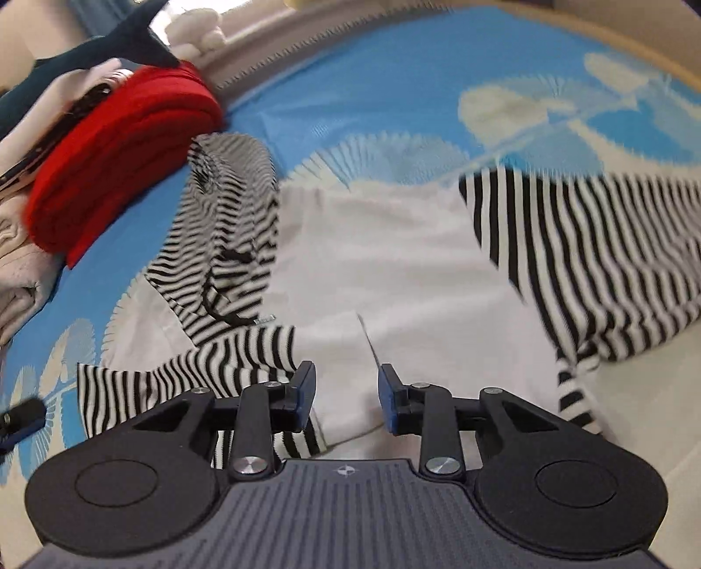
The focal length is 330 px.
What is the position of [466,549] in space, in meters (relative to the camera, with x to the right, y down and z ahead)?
(0.018, 0.038, 0.036)

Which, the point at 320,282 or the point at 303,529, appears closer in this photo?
the point at 303,529

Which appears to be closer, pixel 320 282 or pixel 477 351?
pixel 477 351

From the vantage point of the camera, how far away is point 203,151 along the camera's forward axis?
0.463 metres

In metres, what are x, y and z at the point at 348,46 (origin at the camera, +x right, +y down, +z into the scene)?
(-0.003, -0.646, 0.666)

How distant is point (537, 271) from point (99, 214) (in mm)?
820

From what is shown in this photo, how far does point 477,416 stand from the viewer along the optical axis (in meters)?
0.085

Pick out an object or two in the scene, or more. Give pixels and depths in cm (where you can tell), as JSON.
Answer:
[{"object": "dark blue plush shark", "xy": [110, 44]}, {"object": "folded red garment", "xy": [118, 175], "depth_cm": 53.7}, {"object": "striped hood", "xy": [228, 210], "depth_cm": 38.1}]

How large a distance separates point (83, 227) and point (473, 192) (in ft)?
2.647

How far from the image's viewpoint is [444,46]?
1.646 ft

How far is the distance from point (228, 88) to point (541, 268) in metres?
1.013

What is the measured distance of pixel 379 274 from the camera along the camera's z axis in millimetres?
269

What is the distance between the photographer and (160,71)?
21.50 inches

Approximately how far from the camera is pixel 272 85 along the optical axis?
66.7 cm

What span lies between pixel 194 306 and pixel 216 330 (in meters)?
0.054

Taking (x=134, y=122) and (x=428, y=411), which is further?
(x=134, y=122)

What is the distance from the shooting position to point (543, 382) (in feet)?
0.590

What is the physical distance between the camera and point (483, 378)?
199 millimetres
